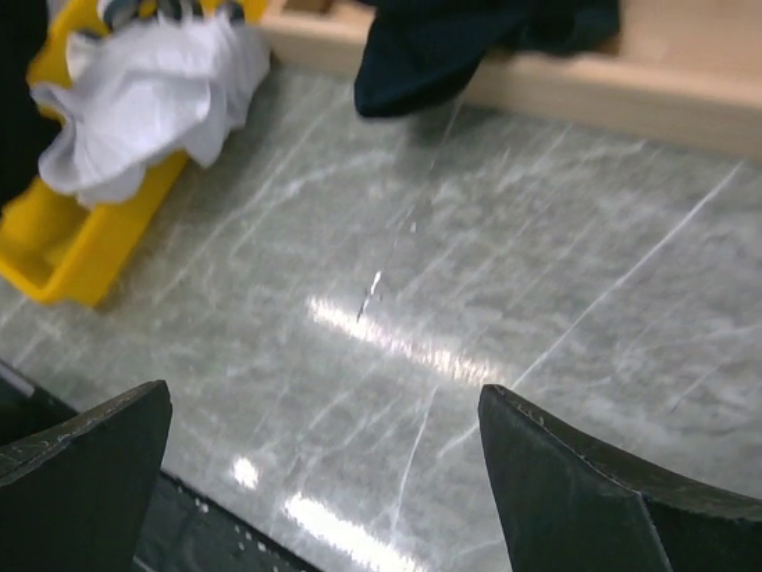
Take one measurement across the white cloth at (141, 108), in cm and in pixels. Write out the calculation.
True size ≈ 17.2 cm
Opposite edges: (65, 125), (259, 82)
Size in pixels = √((259 − 65)² + (125 − 82)²) = 199 px
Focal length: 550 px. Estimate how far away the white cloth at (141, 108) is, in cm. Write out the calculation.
Depth = focal length × true size ÷ size in pixels = 550 × 17.2 ÷ 199 = 47.5 cm
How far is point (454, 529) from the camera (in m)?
0.347
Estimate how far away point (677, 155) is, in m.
0.365
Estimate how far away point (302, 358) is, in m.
0.425
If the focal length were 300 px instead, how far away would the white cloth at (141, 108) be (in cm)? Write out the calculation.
Depth = focal length × true size ÷ size in pixels = 300 × 17.2 ÷ 199 = 25.9 cm
